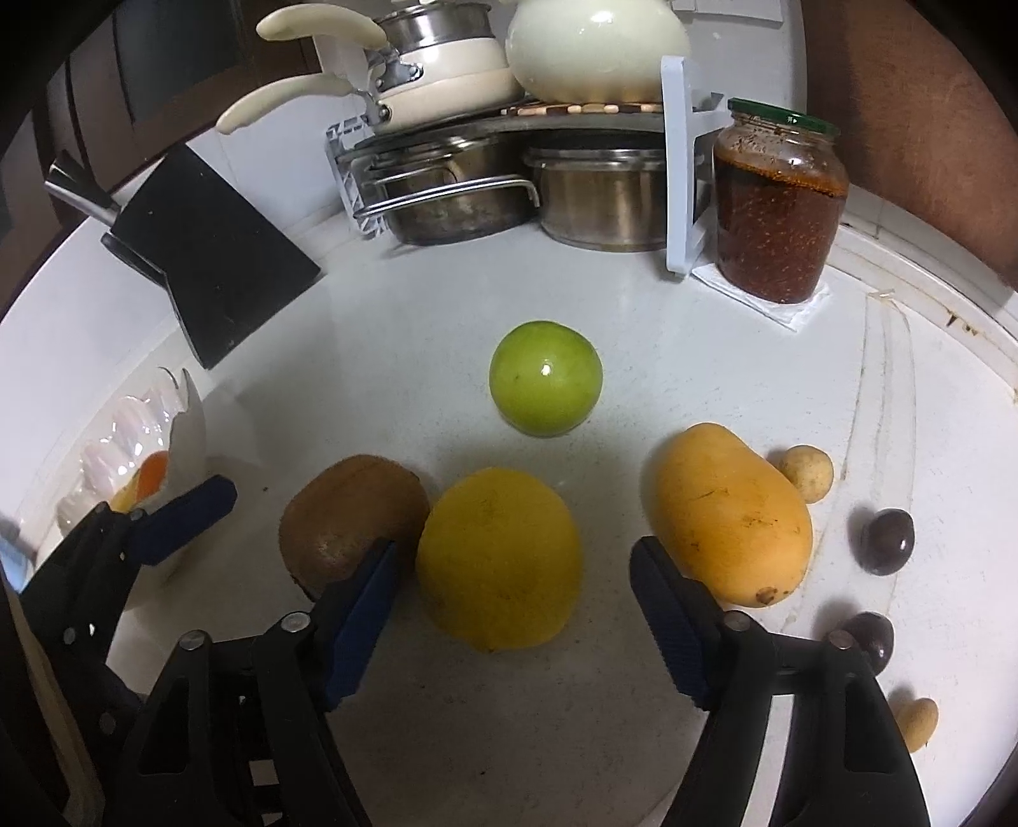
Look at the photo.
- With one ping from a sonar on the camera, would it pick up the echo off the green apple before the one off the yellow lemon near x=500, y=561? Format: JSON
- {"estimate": "no"}
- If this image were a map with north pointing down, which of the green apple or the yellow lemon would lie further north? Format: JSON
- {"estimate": "the yellow lemon"}
